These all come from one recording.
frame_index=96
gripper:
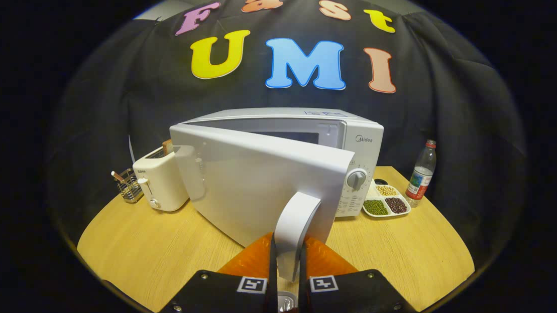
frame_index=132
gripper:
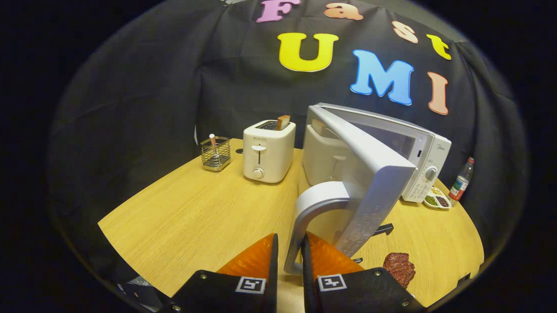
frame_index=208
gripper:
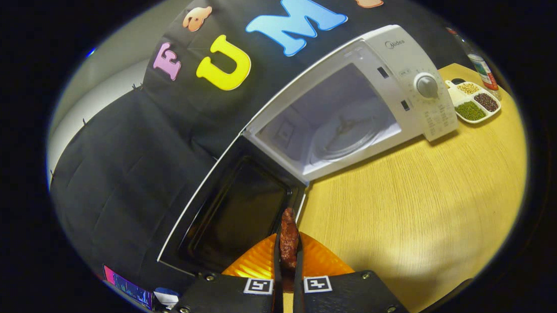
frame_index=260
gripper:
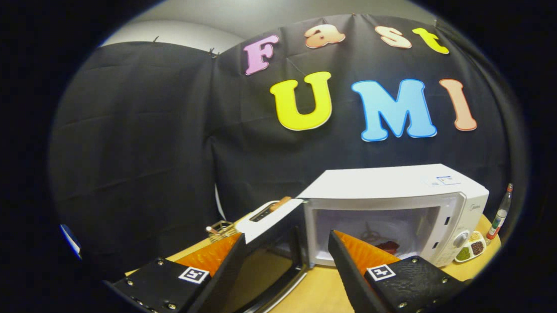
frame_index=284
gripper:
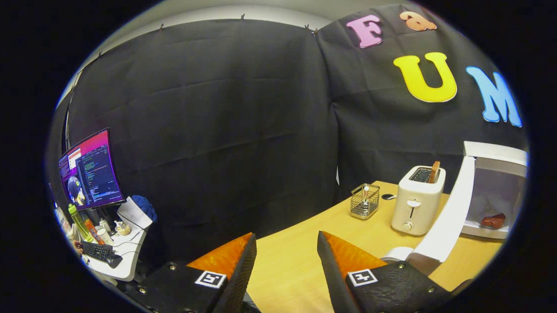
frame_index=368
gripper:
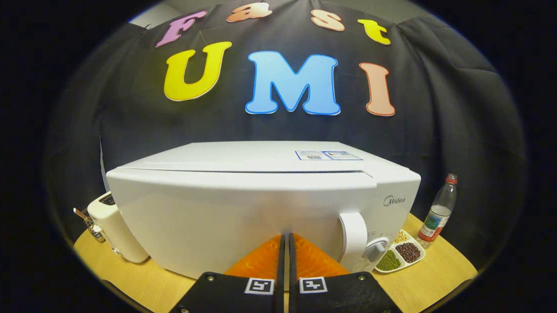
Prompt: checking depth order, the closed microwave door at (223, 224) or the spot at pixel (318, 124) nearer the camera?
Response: The closed microwave door at (223, 224)

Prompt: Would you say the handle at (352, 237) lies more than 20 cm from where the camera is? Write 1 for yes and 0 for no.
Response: 0

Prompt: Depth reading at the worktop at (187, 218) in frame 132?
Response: Approximately 30.4 cm

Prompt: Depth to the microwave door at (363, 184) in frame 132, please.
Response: Approximately 9.2 cm

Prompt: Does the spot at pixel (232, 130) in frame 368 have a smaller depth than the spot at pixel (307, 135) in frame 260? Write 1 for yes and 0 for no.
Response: 1

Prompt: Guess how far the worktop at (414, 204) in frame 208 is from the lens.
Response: Approximately 18.8 cm

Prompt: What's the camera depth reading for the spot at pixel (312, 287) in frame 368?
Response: Approximately 5.4 cm

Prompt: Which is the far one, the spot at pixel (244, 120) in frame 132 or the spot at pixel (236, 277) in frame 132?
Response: The spot at pixel (244, 120) in frame 132

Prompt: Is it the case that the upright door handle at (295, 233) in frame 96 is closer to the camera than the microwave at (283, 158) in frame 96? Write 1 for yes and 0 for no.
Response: 1

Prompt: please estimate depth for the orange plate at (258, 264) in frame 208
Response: Approximately 8.1 cm

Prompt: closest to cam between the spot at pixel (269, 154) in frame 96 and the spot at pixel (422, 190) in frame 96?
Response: The spot at pixel (269, 154) in frame 96

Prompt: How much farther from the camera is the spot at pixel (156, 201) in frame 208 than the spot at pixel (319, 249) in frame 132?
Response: 60.8 cm

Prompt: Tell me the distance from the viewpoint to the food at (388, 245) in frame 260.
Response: Approximately 26.7 cm

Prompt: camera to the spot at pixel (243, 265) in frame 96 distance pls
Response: Approximately 7.9 cm

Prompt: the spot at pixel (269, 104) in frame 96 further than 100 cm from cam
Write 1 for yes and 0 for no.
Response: 0

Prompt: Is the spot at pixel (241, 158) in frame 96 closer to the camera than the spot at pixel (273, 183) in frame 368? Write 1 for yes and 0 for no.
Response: 0

